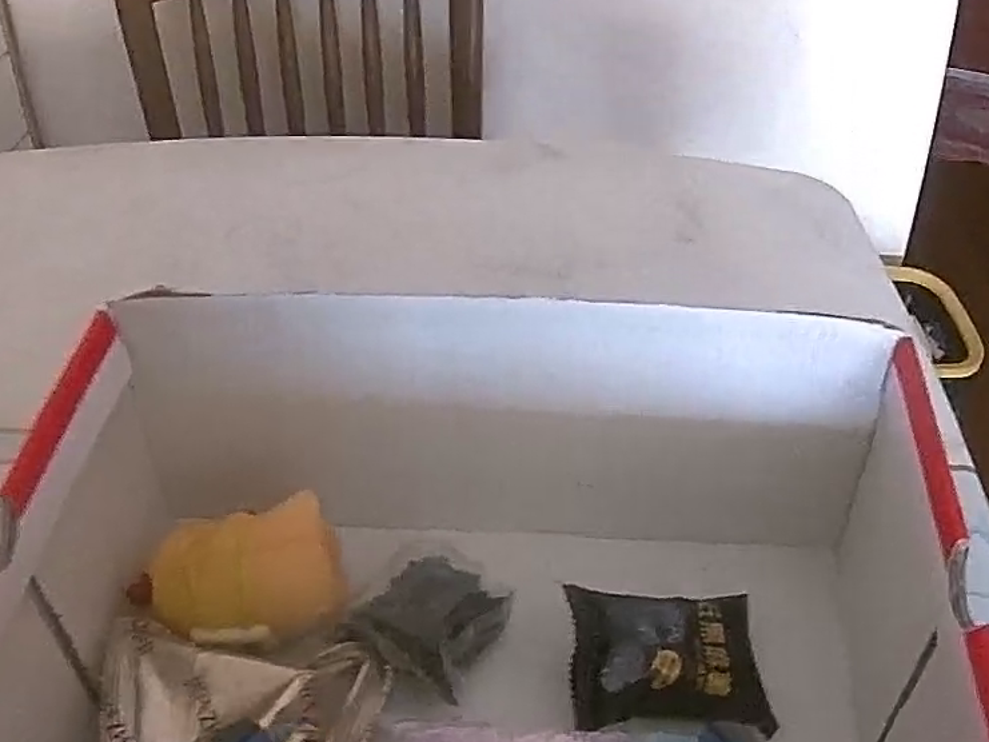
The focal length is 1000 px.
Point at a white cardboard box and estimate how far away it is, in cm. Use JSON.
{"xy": [594, 445], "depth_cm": 35.3}
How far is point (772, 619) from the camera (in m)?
0.358
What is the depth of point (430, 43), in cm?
112.7
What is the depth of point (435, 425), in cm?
35.3
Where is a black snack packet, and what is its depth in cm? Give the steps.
Pixel: (646, 655)
Edge pixels: (573, 657), (754, 661)
Apparent span = √((754 − 573)² + (661 − 657)²) = 181 px
Real span ≈ 6.0 cm
Distance from the camera = focal length × real span ÷ apparent span = 1000 × 6.0 ÷ 181 = 33.1 cm
